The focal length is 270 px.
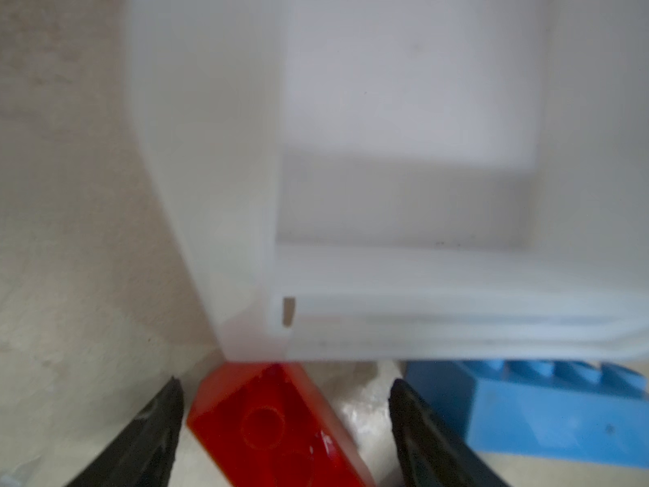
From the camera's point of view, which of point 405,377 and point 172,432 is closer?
point 172,432

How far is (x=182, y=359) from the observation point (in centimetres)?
9.2

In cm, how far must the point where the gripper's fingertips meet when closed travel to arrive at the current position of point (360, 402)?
3.2

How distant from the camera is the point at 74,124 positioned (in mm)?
77

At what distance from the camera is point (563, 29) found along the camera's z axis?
10.2 cm

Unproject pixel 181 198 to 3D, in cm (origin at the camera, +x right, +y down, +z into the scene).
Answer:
(-4.9, -1.4, 8.7)

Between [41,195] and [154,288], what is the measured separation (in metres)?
0.05

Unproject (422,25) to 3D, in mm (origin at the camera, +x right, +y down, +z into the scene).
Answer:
(32, -69, 96)

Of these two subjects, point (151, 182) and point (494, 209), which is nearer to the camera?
point (151, 182)

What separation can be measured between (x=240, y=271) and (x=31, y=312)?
71 millimetres

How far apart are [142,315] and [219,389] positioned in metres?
0.04

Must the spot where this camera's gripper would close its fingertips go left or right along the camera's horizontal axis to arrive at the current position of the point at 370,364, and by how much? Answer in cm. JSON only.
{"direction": "right", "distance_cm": 3.1}

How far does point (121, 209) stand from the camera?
8.3cm

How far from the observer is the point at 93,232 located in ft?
0.27

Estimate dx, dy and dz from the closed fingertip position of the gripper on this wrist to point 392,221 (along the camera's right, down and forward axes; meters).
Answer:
(0.038, -0.055, 0.006)

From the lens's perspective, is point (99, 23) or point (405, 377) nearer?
point (99, 23)

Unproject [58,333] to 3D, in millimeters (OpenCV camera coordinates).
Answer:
(-91, 29, 82)

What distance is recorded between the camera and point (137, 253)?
0.280 feet

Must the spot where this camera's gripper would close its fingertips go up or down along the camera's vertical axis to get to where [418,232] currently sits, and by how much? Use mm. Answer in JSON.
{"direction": "up", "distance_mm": 52}

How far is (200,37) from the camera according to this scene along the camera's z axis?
8.3 cm

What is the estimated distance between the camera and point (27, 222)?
0.250 ft

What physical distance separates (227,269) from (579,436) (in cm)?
11.3

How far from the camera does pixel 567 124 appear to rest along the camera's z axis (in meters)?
0.10

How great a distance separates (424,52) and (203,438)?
133 millimetres

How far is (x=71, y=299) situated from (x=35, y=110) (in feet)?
0.19
